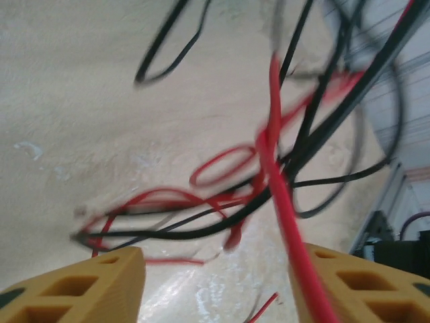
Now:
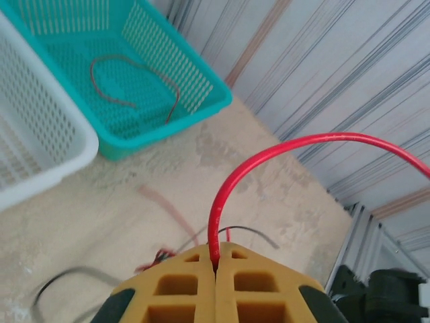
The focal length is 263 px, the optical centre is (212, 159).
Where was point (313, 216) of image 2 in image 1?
[360, 149]
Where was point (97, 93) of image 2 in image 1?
out of view
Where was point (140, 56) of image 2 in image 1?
out of view
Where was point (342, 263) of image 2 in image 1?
[377, 209]
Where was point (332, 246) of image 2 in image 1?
[372, 188]
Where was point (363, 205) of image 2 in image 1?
[400, 162]
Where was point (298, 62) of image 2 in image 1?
out of view
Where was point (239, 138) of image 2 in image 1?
[304, 29]
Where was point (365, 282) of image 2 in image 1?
[393, 235]
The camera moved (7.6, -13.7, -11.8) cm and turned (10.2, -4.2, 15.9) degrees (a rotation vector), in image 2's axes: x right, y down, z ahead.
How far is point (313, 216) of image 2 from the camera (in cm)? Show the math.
Same point in image 1: (360, 149)
Lens distortion: small
Without the rotation = (360, 149) rotated by (-10.2, 4.2, -15.9) degrees = (383, 151)
Disparity in x = 383 - 313 = 70 px
Pixels from centre = 383 - 212 = 171 px
Depth = (focal length * move right - pixels from centre * move ahead) / disparity = (263 * 7.6 - 171 * (-11.8)) / 70 = (1998.8 - (-2017.8)) / 70 = 4016.6 / 70 = 57.4 cm
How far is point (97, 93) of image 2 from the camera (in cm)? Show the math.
Same point in image 1: out of view, so can't triangulate
Estimated depth: about 47.5 cm
